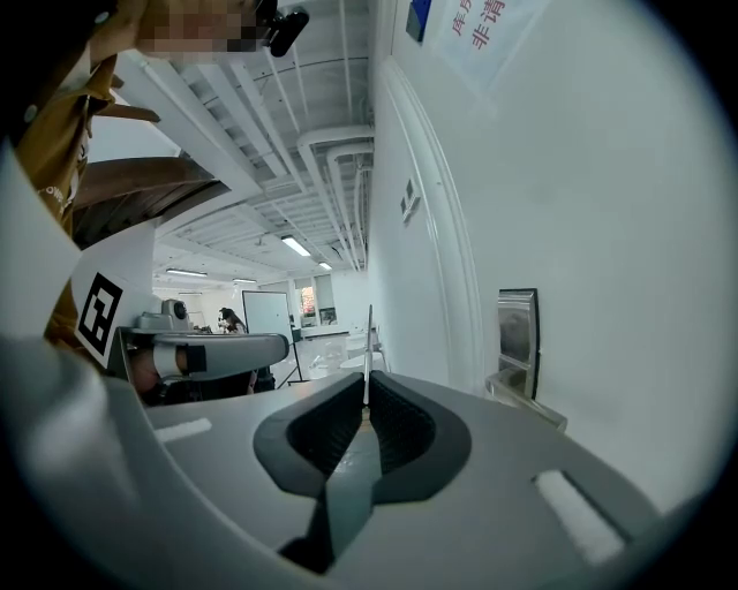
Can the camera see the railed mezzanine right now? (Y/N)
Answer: N.
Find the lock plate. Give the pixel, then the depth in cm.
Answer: <518, 327>, 20.2 cm
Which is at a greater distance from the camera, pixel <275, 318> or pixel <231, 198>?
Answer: The more distant is pixel <275, 318>.
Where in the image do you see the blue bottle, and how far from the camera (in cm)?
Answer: The camera can't see the blue bottle from here.
